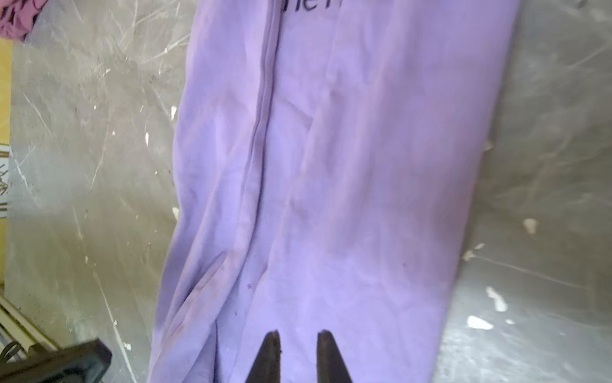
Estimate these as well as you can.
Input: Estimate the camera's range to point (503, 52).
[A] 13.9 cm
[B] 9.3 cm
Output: [A] 13.9 cm
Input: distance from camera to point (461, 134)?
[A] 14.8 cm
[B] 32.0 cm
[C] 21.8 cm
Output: [A] 14.8 cm
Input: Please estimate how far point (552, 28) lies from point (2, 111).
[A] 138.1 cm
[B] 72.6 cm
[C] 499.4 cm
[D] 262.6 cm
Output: [B] 72.6 cm
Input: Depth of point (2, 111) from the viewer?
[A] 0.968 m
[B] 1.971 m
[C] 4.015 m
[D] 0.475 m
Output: [D] 0.475 m
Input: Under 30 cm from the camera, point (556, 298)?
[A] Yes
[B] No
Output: [A] Yes
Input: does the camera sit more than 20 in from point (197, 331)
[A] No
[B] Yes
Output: [A] No
